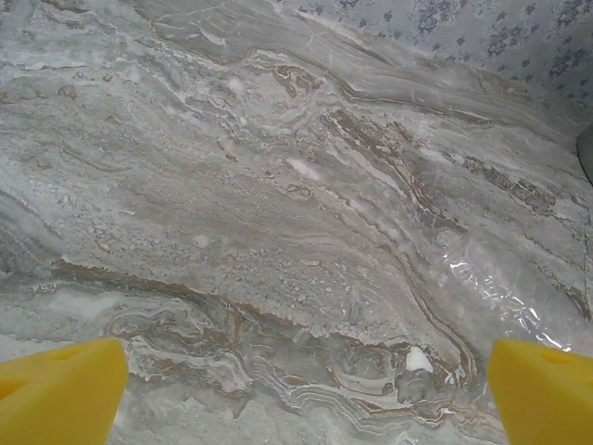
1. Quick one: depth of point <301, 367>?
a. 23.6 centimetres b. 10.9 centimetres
a. 23.6 centimetres
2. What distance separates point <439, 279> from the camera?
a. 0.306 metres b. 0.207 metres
a. 0.306 metres
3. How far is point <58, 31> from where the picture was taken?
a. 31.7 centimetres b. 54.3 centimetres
a. 31.7 centimetres
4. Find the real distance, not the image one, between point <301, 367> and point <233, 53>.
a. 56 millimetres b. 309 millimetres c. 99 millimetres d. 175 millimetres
b. 309 millimetres
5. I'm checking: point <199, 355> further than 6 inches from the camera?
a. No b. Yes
b. Yes
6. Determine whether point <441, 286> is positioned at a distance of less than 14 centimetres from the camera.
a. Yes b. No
b. No
